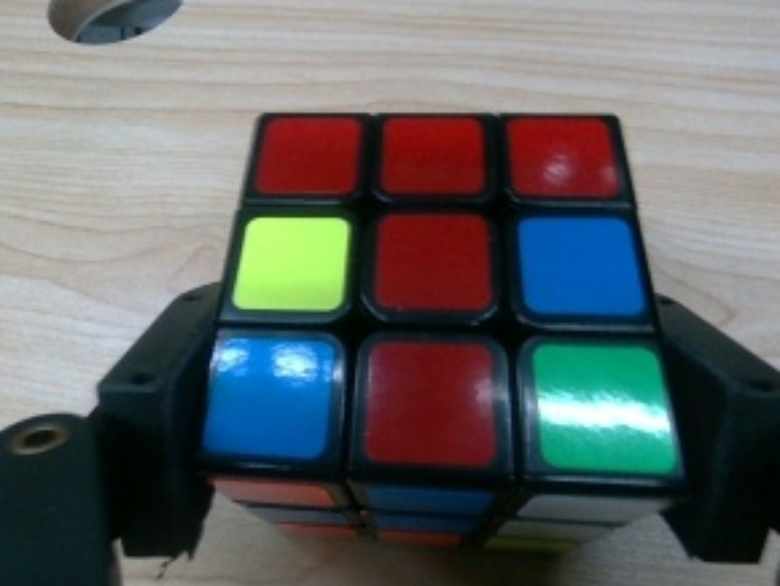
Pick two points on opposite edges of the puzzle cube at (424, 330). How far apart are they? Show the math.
Real size: about 5.3 cm
Opposite edges: (218, 328), (656, 334)
Size in the image = sqrt((656 - 218)^2 + (334 - 328)^2) = 438 px
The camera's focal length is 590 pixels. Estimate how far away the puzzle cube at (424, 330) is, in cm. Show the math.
Distance from the camera = focal length * real size / size in the image = 590 * 5.3 / 438 = 7.1 cm
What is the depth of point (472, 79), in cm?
17.2
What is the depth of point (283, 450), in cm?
6.5
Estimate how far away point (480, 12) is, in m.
0.19
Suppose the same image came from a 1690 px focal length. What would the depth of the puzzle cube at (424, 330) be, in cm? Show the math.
Distance from the camera = focal length * real size / size in the image = 1690 * 5.3 / 438 = 20.4 cm
